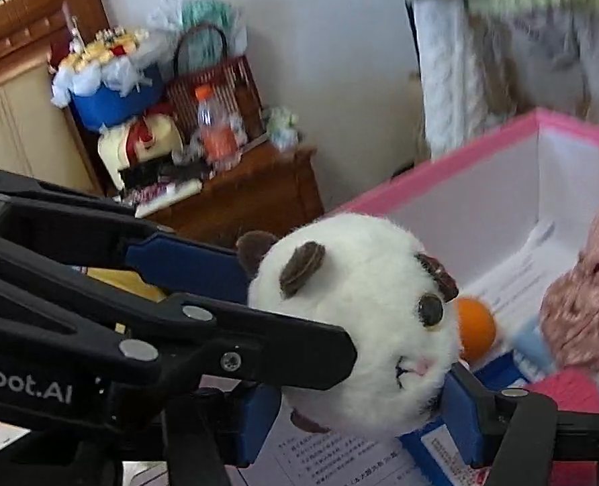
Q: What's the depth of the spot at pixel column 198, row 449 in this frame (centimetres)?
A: 7.7 centimetres.
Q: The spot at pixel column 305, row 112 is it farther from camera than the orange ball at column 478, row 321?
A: Yes.
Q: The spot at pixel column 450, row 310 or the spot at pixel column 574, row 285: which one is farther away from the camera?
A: The spot at pixel column 574, row 285.
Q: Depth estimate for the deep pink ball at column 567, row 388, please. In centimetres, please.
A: 19.7 centimetres.
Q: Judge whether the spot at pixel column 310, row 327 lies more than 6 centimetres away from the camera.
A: Yes.
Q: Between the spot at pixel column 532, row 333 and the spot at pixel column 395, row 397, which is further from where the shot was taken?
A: The spot at pixel column 532, row 333.
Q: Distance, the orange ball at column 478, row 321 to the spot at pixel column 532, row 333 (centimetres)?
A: 3.6 centimetres.
